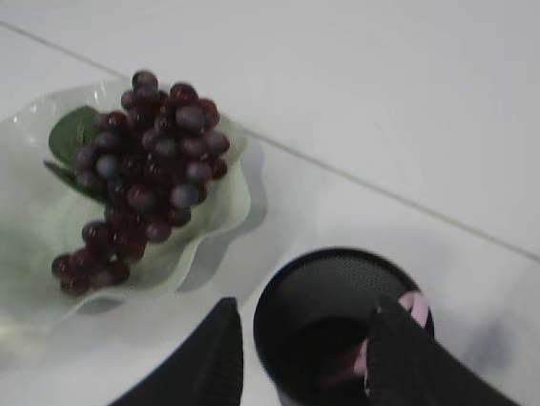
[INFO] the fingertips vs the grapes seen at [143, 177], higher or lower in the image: lower
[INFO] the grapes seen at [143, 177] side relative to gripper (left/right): left
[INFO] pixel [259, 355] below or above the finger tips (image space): below
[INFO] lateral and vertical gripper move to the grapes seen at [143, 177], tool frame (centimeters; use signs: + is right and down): [-10.0, 3.3]
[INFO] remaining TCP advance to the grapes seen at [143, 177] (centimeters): 19.0
